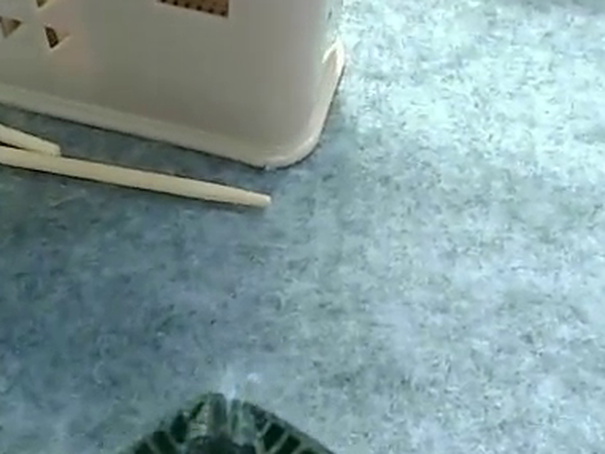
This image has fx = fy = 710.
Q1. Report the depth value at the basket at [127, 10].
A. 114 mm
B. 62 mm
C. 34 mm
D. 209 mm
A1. D. 209 mm

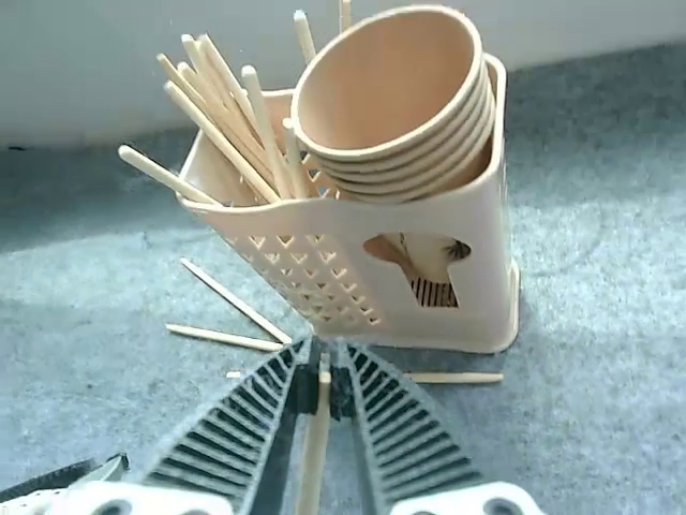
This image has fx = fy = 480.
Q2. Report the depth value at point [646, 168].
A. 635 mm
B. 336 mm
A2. B. 336 mm

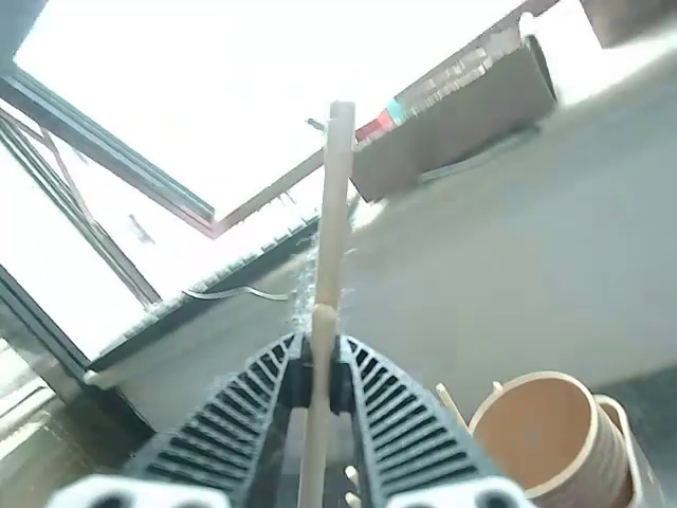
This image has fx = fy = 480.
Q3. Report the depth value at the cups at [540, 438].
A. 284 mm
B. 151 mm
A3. A. 284 mm

